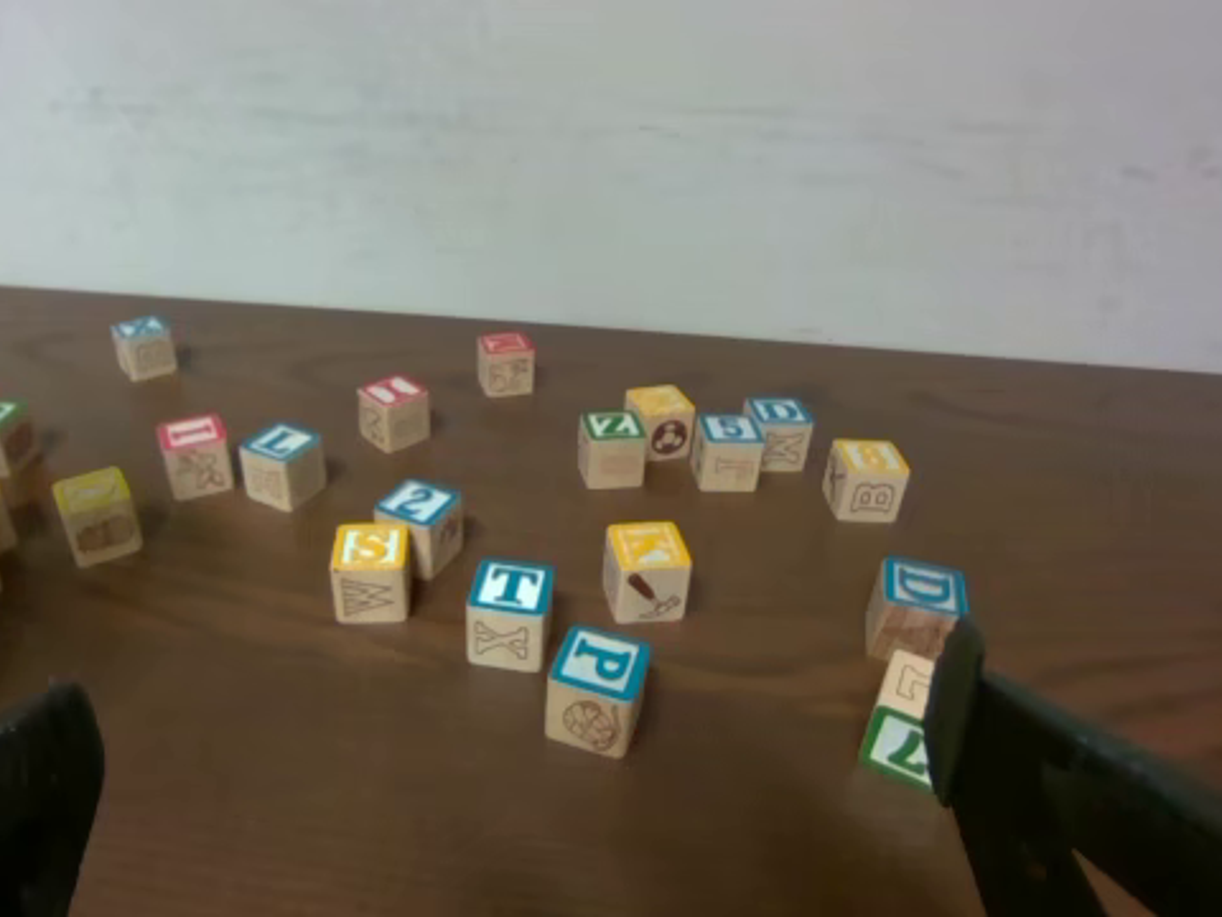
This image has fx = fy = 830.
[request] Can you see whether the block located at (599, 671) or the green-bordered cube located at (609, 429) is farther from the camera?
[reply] the green-bordered cube
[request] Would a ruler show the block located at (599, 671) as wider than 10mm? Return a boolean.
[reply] true
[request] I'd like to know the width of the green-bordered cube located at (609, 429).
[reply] about 3cm
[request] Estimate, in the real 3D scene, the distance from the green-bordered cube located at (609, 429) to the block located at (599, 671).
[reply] about 17cm
